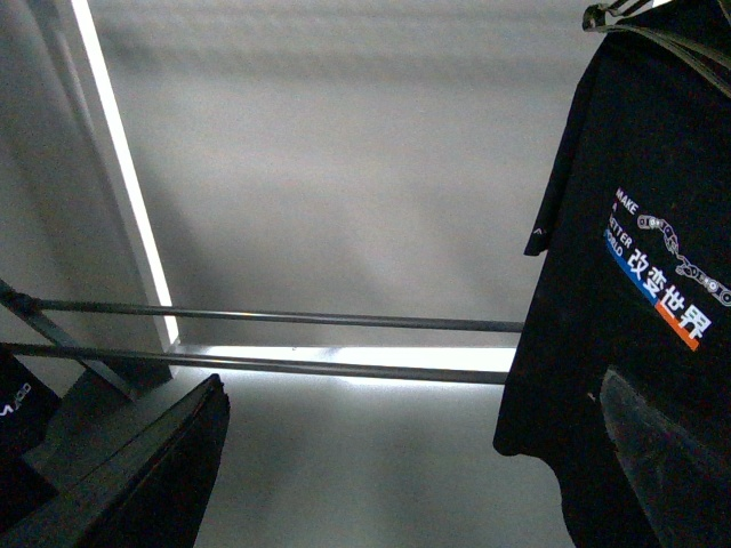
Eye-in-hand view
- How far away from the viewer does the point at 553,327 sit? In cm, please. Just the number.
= 74.5
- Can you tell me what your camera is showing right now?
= I see a pale grey enclosure with bright strips of light, two dark horizontal bars, and black clothing with printed designs at the sides, with my dark gripper fingers in the foreground.
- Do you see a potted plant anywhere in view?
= No, there isn't one.
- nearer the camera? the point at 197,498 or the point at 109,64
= point at 197,498
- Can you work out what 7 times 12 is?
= 7 times 12 is 84.
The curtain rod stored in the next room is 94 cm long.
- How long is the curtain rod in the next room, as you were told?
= The curtain rod is 94 cm long.
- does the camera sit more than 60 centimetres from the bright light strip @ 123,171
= Yes
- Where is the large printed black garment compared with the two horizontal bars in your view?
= It is at the right, next to the right-hand ends of the bars.
